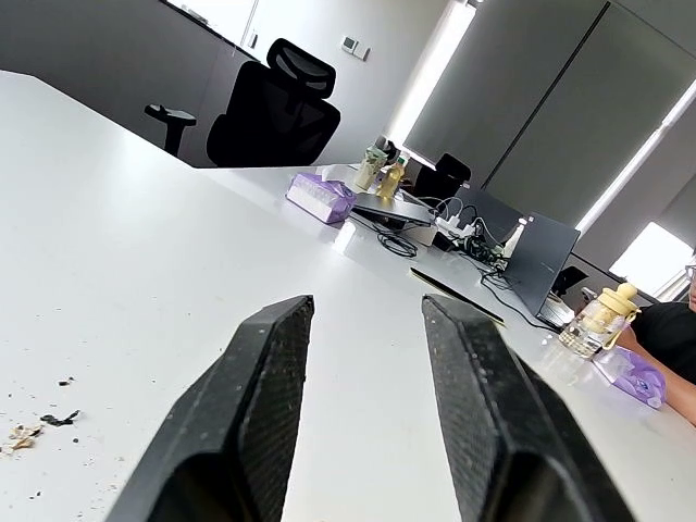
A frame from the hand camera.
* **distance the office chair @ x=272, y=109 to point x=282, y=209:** 1199 mm
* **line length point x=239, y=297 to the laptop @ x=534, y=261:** 900 mm
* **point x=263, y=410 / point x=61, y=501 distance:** 130 mm
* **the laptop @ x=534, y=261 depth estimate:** 951 mm
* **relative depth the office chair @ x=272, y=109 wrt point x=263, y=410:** 1458 mm
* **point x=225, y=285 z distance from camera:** 292 mm
